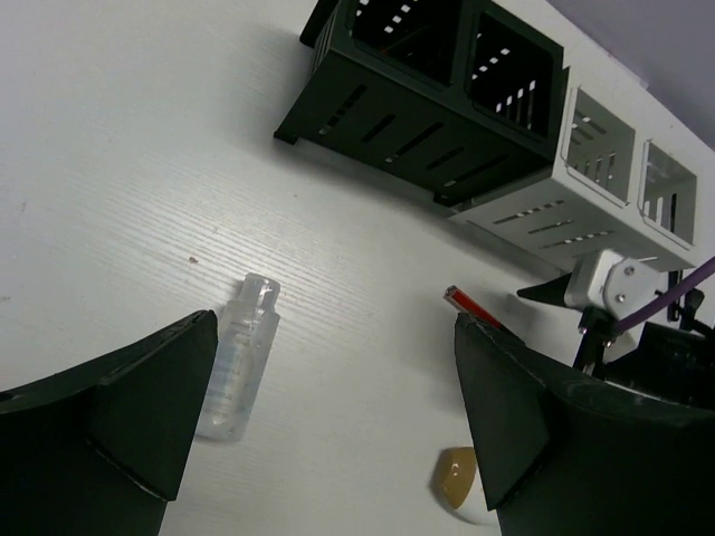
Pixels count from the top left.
Euclidean distance to the gripper's fingertips: which is larger, that of the thin red-black lip stick near (455, 296) or that of the bottle near (249, 318)? Name the object.
Answer:
thin red-black lip stick
would the thin red-black lip stick near (455, 296) travel farther from the camera or closer to it on its way to the black organizer near (440, 94)?
Answer:
closer
Would moving right or moving left take the gripper toward the black organizer near (440, 94)?
Answer:
right
